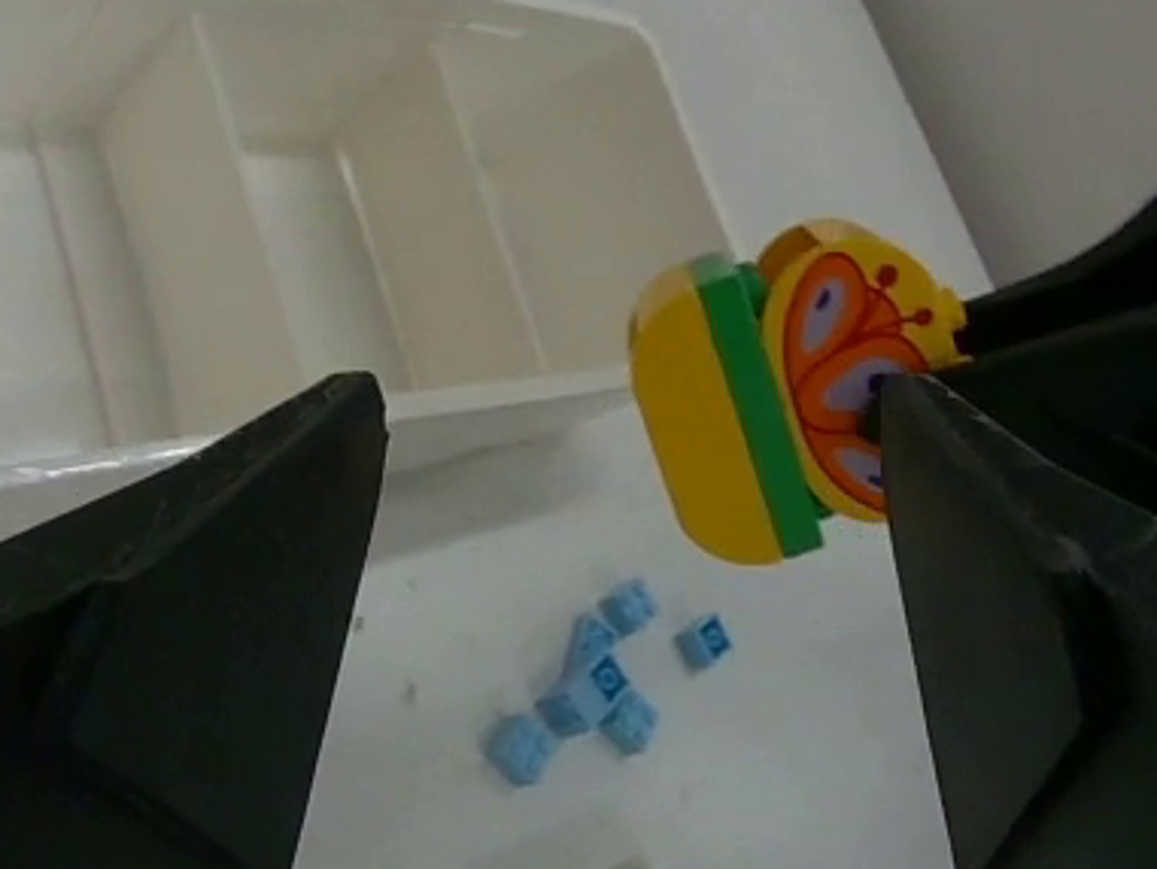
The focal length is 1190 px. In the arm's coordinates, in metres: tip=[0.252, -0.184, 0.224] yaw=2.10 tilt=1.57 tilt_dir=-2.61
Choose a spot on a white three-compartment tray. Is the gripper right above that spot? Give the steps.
White three-compartment tray: pixel (74, 183)
Spot straight below the gripper: (8, 782)
Offset right in the picture ≈ -0.040 m (measured parallel to the ground, though from here the point appears right of the landing spot)
Offset up in the picture ≈ 0.162 m
Picture right, in the arm's axes = (cos(yaw), sin(yaw)) = (cos(2.10), sin(2.10)) = (-0.505, 0.863)
Picture up, in the arm's axes = (-sin(yaw), cos(yaw)) = (-0.863, -0.505)
Move = offset right × picture right + offset up × picture up = -0.040 × (-0.505, 0.863) + 0.162 × (-0.863, -0.505) = (-0.120, -0.116) m
Goal = tip + move = (0.252, -0.184) + (-0.120, -0.116) = (0.132, -0.300) m
Distance to move = √((-0.120)² + (-0.116)²) = 0.167 m
Lined up (within 0.02 m)? 0.167 ≥ 0.02, so no
